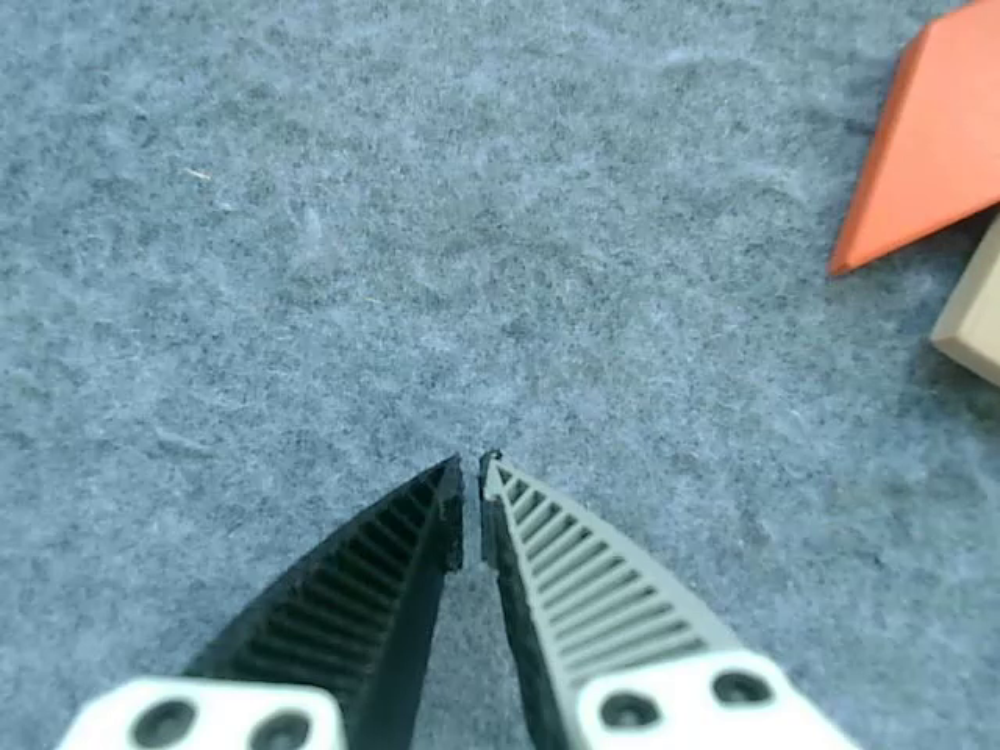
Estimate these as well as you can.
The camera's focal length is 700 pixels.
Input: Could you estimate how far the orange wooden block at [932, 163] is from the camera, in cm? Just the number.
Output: 12.5
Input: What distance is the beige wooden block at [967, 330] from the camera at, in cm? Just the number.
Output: 12.1
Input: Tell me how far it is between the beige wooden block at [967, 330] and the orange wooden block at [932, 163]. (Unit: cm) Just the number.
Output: 3.0
